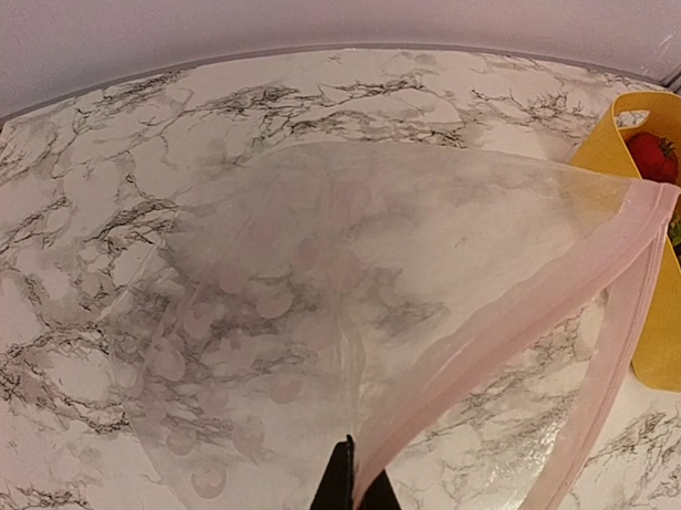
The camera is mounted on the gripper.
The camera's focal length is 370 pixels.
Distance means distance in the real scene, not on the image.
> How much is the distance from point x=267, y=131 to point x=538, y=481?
Measured point to point, point x=267, y=131 and point x=538, y=481 are 0.437 m apart.
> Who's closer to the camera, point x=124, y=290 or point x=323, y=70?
The nearer to the camera, of point x=124, y=290 and point x=323, y=70, is point x=124, y=290.
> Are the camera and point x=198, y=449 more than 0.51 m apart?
no
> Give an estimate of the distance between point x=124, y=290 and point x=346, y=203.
The real-world distance between point x=124, y=290 and point x=346, y=203 is approximately 0.225 m.
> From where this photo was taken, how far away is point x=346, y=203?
Point x=346, y=203 lies at roughly 0.345 m from the camera.
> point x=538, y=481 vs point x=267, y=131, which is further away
Measured from the camera, the farther of point x=538, y=481 and point x=267, y=131 is point x=267, y=131.
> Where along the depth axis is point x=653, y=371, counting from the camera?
In this image, the depth of point x=653, y=371 is roughly 0.268 m.
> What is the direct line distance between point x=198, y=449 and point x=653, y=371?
The distance from point x=198, y=449 to point x=653, y=371 is 0.435 m.
